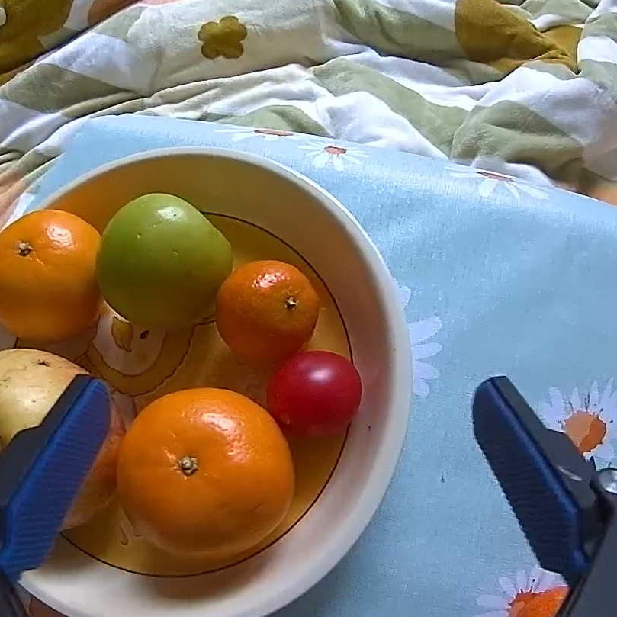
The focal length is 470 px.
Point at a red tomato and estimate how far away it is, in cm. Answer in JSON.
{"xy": [313, 393], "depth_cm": 14.4}
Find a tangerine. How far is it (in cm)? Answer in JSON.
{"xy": [268, 310], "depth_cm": 15.8}
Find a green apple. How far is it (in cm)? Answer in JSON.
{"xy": [165, 260], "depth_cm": 16.0}
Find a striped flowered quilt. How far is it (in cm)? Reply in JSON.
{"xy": [325, 39], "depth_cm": 53.9}
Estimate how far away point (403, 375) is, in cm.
14.2
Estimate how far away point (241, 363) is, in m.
0.183
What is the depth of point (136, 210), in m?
0.165
